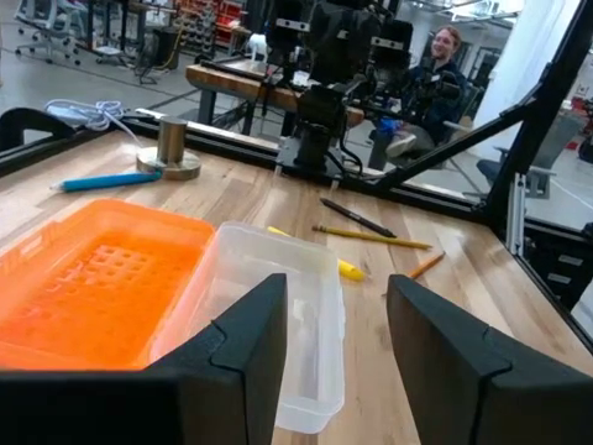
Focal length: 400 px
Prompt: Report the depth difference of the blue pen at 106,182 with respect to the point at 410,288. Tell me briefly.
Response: by 44.4 cm

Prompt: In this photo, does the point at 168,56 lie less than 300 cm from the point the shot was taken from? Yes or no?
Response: no

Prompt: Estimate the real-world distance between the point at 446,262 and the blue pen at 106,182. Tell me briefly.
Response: About 48.6 cm, straight-line.

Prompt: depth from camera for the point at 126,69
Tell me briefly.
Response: About 439.6 cm from the camera.

